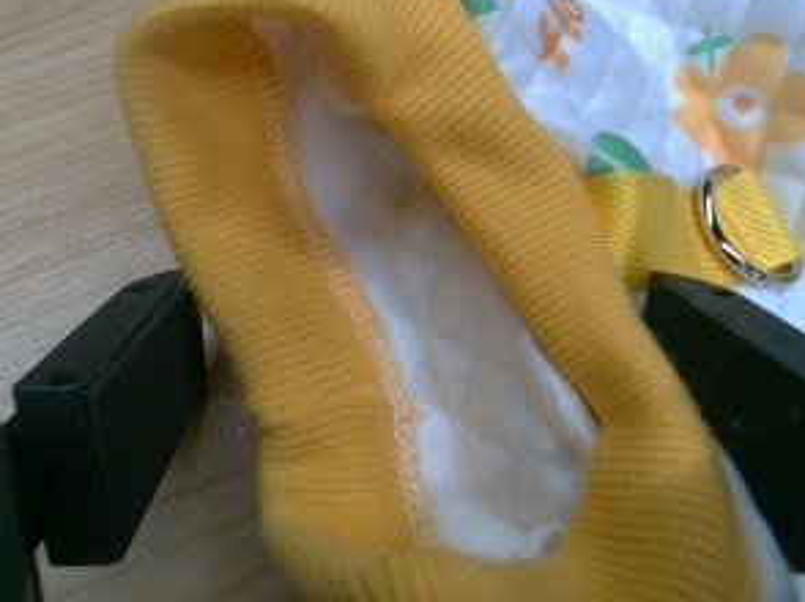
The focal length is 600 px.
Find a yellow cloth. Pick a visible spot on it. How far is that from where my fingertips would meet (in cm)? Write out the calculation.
Where the fingertips would meet: pixel (412, 313), depth ≈ 11.4 cm
Yellow cloth: pixel (653, 545), depth ≈ 6.5 cm
Forward = object depth - fingertip depth = 6.5 - 11.4 = -4.9 cm
Right of the fingertips ≈ 2.2 cm
Down from the fingertips ≈ 2.2 cm
Total distance = √(forward² + right² + down²) = √((-4.9)² + 2.2² + 2.2²) = 5.8 cm
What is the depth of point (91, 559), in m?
0.064
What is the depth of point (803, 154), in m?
0.113
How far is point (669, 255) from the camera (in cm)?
9.3
